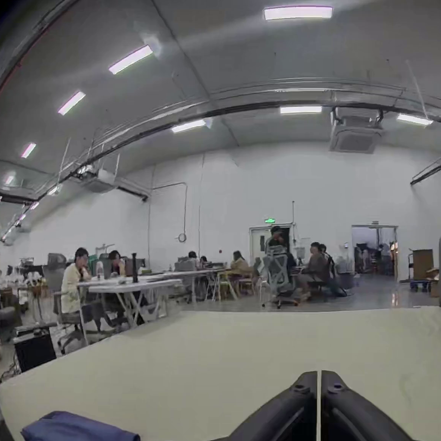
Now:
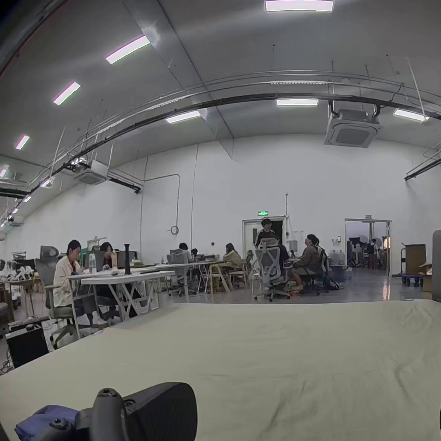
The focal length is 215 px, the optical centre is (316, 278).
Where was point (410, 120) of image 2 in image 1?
[414, 124]
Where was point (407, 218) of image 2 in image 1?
[414, 223]
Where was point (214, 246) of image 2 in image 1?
[221, 254]
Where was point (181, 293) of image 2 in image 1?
[189, 301]
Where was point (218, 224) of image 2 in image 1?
[226, 231]
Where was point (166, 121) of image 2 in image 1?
[171, 130]
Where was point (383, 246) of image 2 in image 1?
[391, 251]
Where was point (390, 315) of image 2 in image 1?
[396, 323]
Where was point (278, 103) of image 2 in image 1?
[281, 110]
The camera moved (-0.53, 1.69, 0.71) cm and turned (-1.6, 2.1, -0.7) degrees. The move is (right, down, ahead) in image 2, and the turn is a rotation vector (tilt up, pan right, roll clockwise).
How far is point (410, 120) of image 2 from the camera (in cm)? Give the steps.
Match in image 1: (414, 124)
Lens distortion: too large to triangulate
Estimated depth ≈ 529.8 cm
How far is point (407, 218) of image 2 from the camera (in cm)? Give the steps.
Match in image 1: (414, 223)
Lens distortion: too large to triangulate
Estimated depth ≈ 743.6 cm
